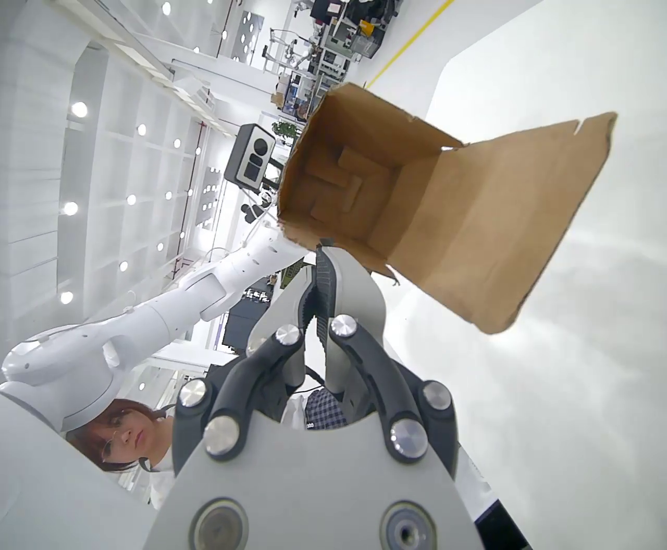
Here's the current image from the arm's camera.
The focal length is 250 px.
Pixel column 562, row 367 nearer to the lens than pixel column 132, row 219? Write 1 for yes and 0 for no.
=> 1
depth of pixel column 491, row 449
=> 26.0 centimetres.
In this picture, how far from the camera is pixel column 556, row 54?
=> Close to 26.7 centimetres.
